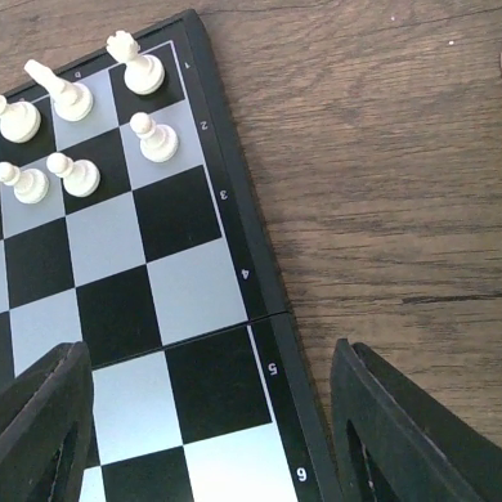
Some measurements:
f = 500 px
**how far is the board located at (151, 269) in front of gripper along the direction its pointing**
0.089 m

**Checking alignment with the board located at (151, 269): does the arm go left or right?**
Left

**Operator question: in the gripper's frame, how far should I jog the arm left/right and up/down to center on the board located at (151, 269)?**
0.022 m to the left, then 0.036 m down

